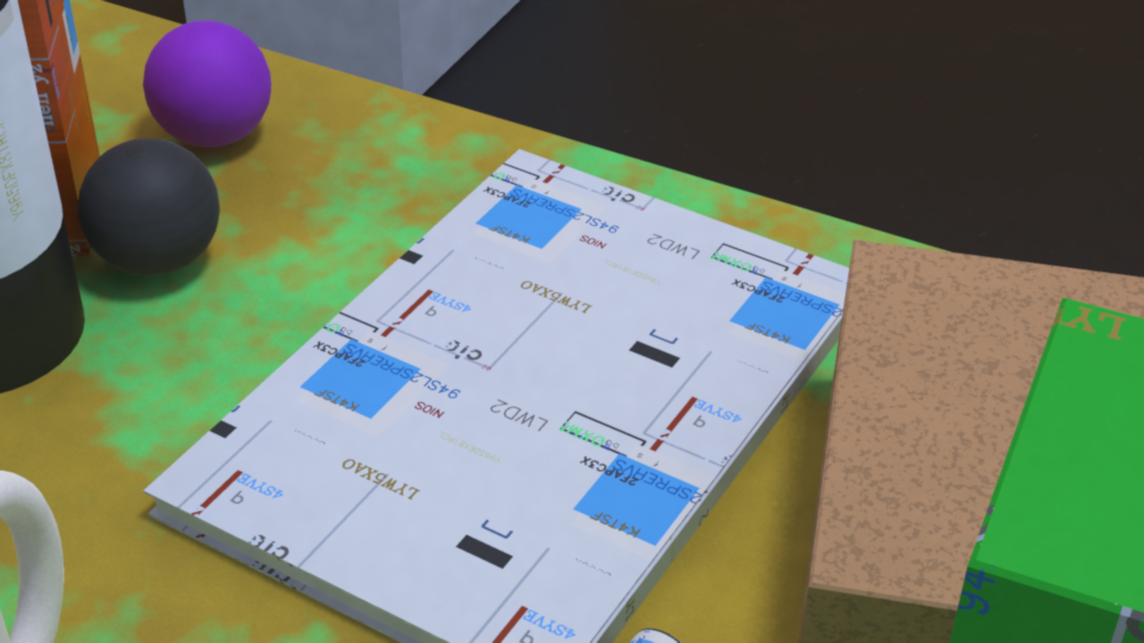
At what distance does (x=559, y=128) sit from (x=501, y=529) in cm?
133.8

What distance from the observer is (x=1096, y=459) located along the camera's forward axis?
243 mm

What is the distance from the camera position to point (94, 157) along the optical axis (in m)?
0.575

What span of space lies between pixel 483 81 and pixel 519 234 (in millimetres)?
1303

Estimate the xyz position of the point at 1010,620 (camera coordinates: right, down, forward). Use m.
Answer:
(0.058, 0.039, 0.232)

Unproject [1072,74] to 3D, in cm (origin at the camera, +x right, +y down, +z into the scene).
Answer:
(52.8, -26.1, 186.7)

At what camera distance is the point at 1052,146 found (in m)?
1.766

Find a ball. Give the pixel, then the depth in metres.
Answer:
(206, 84), 0.581 metres

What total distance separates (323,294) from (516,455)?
4.01 inches

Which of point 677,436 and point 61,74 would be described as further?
point 61,74

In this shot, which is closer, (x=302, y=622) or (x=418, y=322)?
(x=302, y=622)

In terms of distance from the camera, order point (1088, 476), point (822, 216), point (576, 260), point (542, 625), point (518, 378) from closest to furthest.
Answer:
1. point (1088, 476)
2. point (542, 625)
3. point (518, 378)
4. point (576, 260)
5. point (822, 216)

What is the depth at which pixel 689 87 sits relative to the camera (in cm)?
183.8

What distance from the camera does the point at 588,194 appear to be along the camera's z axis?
576 mm

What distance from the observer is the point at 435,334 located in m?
0.522

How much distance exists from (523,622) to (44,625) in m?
0.114

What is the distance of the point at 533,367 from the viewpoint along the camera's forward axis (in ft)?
1.678

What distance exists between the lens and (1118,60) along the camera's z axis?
1.890m
